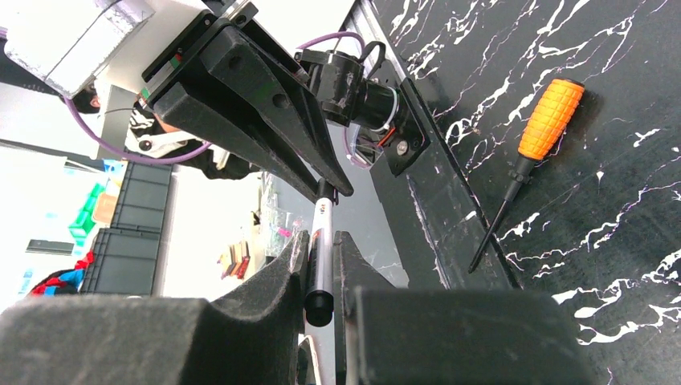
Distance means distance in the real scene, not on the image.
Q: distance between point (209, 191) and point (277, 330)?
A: 274.3 centimeters.
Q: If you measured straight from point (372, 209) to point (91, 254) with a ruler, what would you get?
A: 216.7 centimeters.
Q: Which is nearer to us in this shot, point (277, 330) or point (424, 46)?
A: Point (277, 330).
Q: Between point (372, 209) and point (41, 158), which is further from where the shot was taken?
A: Point (41, 158).
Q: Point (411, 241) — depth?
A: 41.6 centimeters.
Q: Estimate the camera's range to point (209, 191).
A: 261.0 centimeters.
